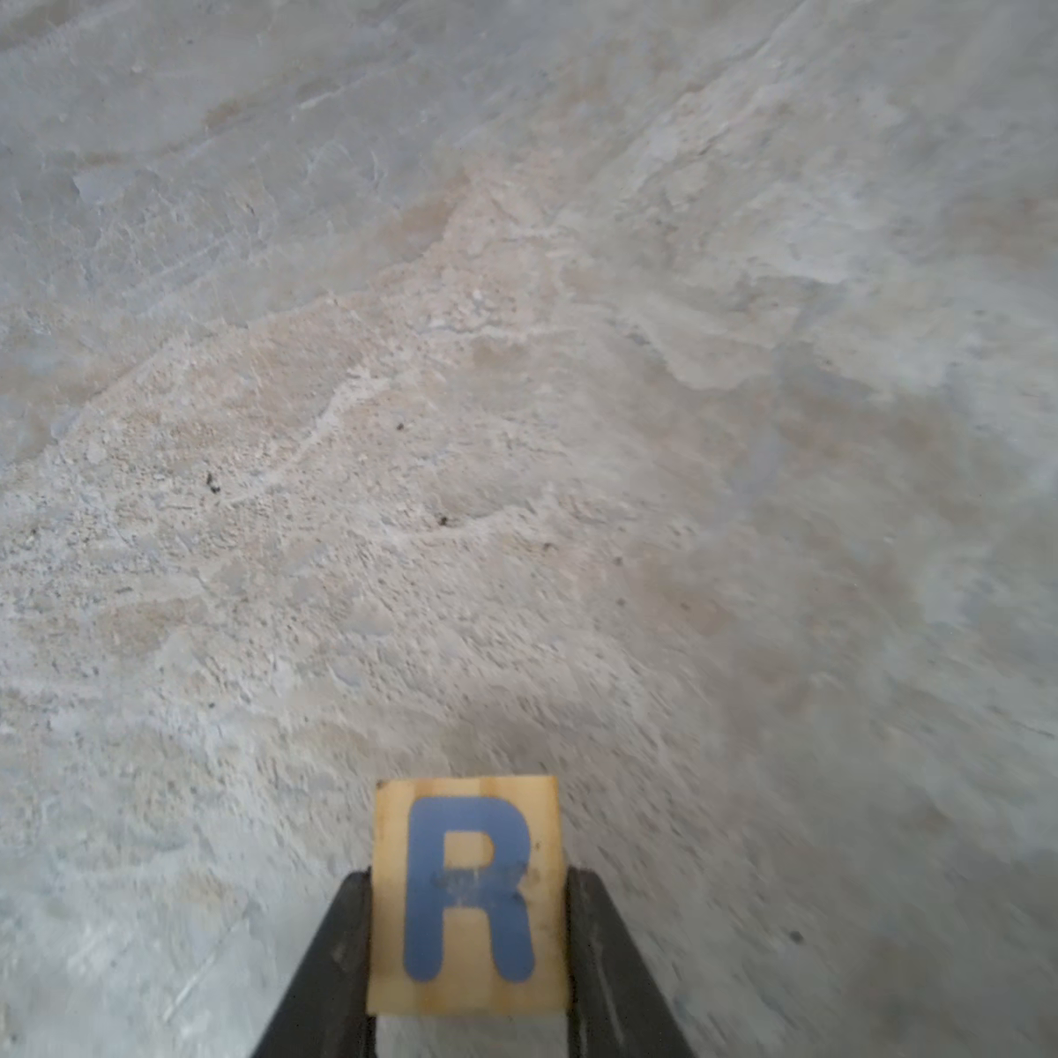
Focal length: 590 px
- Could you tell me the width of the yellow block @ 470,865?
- Roughly 29 mm.
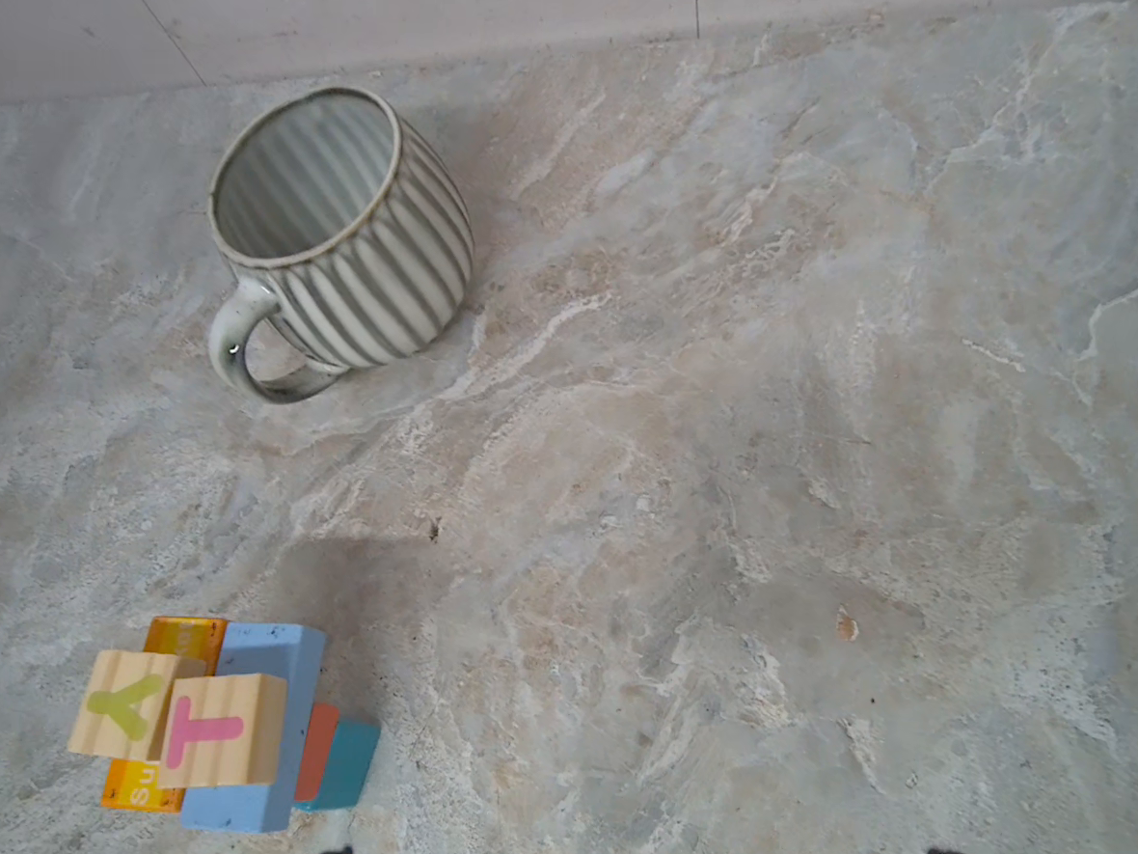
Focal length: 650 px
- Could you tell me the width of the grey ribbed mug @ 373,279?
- Roughly 93 mm.
